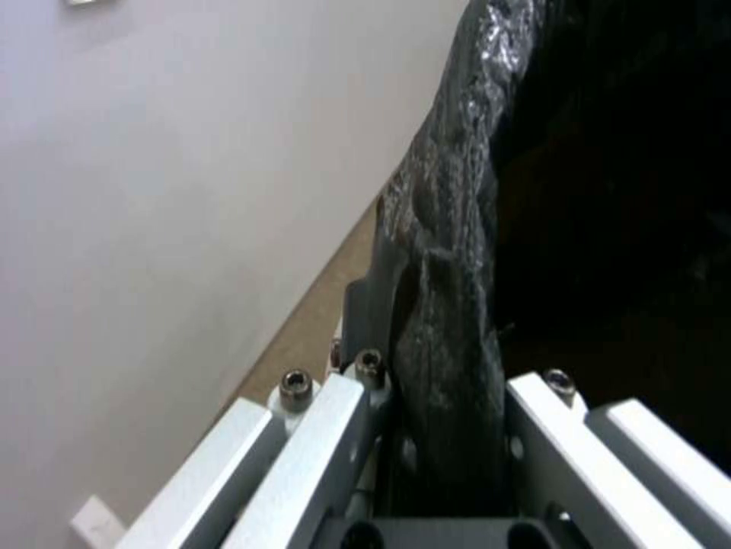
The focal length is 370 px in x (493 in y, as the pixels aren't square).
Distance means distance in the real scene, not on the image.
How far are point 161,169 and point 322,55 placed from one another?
266 mm

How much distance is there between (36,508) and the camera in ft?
1.02

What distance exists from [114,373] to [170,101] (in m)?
0.19

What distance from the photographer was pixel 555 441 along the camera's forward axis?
75 millimetres

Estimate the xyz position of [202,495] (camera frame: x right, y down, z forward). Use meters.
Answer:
(-0.030, 0.031, 0.068)

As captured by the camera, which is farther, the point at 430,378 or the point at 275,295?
the point at 275,295

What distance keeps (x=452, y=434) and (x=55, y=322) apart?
33.3cm

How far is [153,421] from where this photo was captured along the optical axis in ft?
1.31

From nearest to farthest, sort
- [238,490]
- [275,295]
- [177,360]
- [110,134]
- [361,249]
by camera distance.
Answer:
[238,490]
[110,134]
[177,360]
[275,295]
[361,249]

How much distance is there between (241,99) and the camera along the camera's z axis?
0.40 m

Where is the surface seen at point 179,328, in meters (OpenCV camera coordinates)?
(-0.204, 0.045, 0.403)

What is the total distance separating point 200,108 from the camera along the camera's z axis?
360 millimetres

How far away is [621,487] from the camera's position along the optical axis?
66mm

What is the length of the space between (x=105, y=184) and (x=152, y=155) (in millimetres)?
44

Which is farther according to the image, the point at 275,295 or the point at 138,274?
the point at 275,295

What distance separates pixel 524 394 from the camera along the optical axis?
0.286 ft

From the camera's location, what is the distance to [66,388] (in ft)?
1.01

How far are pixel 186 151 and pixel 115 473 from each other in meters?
0.25

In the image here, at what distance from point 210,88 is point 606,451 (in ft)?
1.27

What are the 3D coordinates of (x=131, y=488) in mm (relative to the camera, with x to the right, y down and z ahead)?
(-253, 172, 395)

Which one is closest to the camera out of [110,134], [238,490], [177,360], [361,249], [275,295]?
[238,490]

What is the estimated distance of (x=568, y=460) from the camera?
0.07 meters

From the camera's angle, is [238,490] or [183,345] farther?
[183,345]
